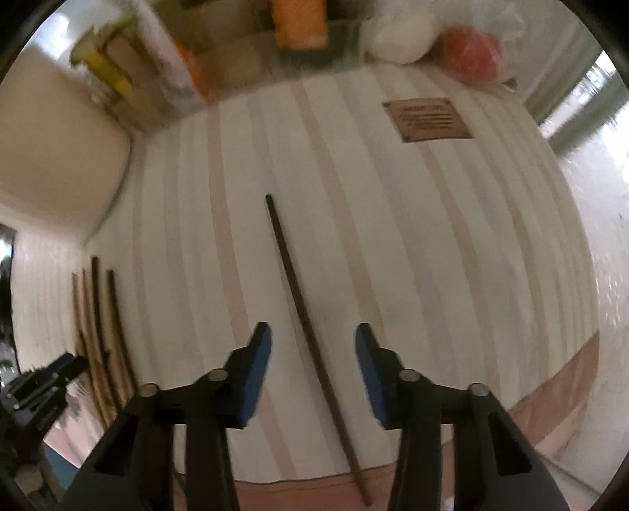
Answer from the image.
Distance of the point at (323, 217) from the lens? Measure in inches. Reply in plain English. The estimated depth of the point at (323, 217) from the camera is 5.9in.
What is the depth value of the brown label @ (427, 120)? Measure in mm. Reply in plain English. In this image, the depth of the brown label @ (427, 120) is roughly 158mm.
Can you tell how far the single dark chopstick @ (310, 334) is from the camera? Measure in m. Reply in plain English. The camera is separated from the single dark chopstick @ (310, 334) by 0.140m.
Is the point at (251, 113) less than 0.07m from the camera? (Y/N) N
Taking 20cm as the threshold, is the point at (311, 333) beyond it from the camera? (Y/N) N
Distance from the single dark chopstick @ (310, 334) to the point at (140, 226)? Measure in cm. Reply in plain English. The single dark chopstick @ (310, 334) lies at a distance from the point at (140, 226) of about 16.5cm.
